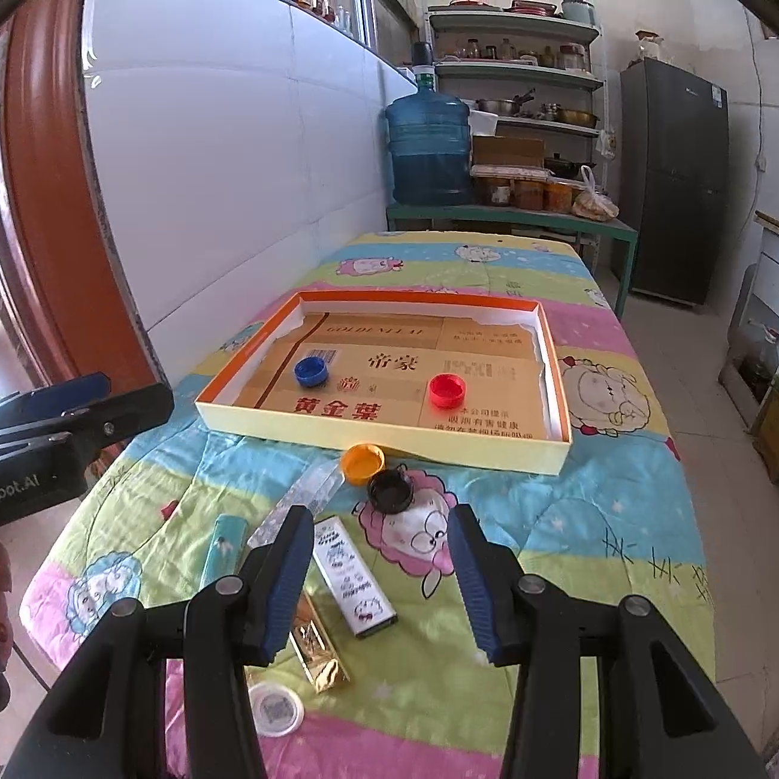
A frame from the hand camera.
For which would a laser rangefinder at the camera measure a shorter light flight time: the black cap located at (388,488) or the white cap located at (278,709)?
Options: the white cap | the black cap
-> the white cap
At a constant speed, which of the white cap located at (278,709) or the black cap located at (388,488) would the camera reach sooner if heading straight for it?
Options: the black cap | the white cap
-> the white cap
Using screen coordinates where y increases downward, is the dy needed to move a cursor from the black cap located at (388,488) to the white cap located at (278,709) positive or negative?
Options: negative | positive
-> positive
